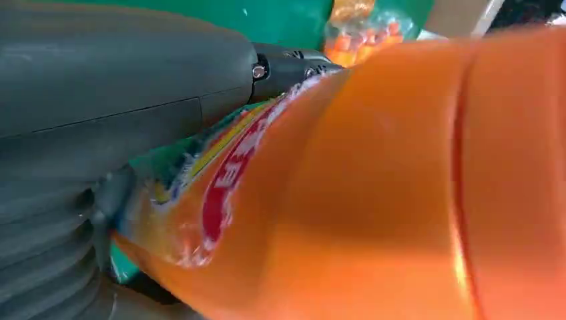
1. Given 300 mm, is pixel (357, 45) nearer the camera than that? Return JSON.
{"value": false}
